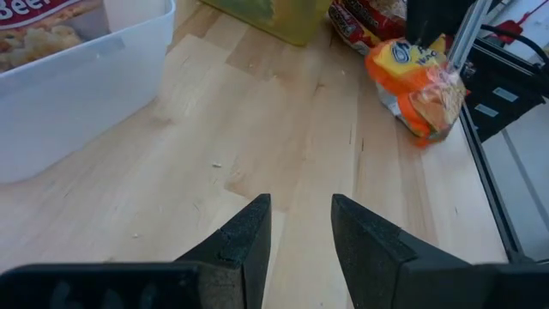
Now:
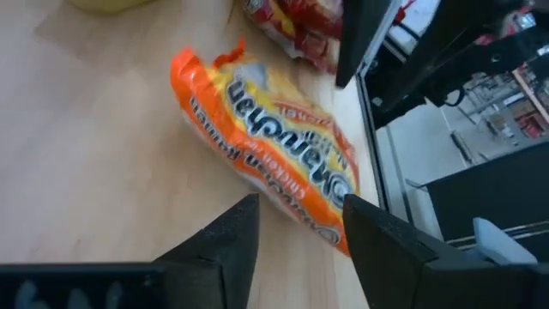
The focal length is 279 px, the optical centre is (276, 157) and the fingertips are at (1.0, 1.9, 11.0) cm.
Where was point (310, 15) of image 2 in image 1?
[394, 29]
